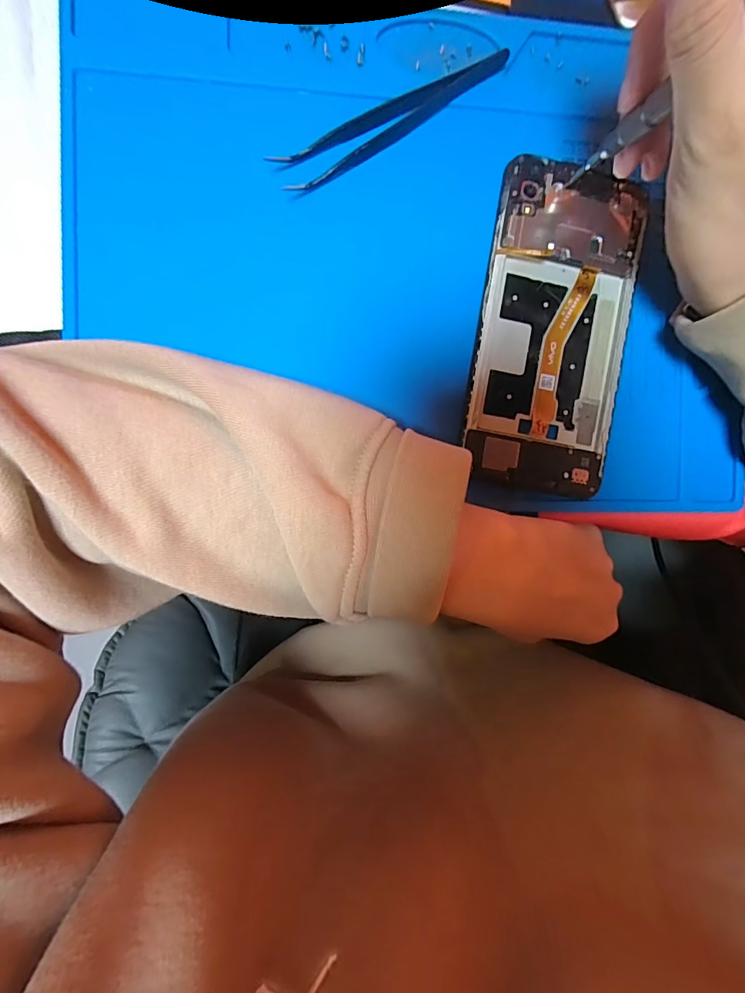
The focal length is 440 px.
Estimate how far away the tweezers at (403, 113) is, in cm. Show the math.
Opposite edges: (279, 167), (509, 55)
Physical size across the line of sight ~ 11.5 cm
Size in the image = sqrt((509 - 279)**2 + (167 - 55)**2) = 256 px
Depth = focal length * physical size / size in the image = 440 * 11.5 / 256 = 19.8 cm
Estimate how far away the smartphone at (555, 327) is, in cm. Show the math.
Opposite edges: (573, 164), (520, 488)
Physical size across the line of sight ~ 15.5 cm
Size in the image = sqrt((573 - 520)**2 + (488 - 164)**2) = 328 px
Depth = focal length * physical size / size in the image = 440 * 15.5 / 328 = 20.8 cm
